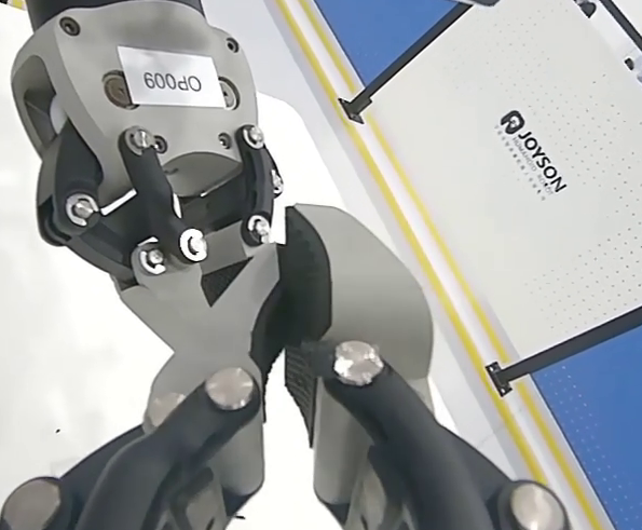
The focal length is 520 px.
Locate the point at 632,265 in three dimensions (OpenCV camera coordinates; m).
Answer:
(0.933, 0.001, 1.574)

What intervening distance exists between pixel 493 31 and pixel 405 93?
34.5 centimetres

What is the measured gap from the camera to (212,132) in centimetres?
16.4

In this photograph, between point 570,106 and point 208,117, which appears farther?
point 570,106

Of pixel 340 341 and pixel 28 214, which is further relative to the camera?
pixel 28 214

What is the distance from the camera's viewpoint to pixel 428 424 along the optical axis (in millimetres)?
78

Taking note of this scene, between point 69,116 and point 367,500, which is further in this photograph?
point 69,116

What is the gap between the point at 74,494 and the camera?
71 mm

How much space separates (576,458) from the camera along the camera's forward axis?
1.793m

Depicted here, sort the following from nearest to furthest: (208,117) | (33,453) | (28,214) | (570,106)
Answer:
(208,117), (33,453), (28,214), (570,106)

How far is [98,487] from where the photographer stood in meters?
0.071

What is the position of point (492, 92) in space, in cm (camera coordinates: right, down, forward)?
(55.7, -55.7, 164.6)

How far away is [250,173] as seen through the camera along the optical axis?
0.559ft

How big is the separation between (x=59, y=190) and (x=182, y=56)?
0.058m

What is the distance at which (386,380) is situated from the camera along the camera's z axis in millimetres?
83

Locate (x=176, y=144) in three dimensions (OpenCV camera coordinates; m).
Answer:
(-0.044, -0.036, 0.154)

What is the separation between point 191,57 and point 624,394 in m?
1.865

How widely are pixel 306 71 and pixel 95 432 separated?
68.15 inches

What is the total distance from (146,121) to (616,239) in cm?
171.2

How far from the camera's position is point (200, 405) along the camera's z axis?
0.082 m

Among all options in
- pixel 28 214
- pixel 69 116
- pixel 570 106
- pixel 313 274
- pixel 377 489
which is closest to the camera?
pixel 377 489

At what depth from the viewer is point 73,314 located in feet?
1.133

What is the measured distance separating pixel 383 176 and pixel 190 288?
171.2 centimetres
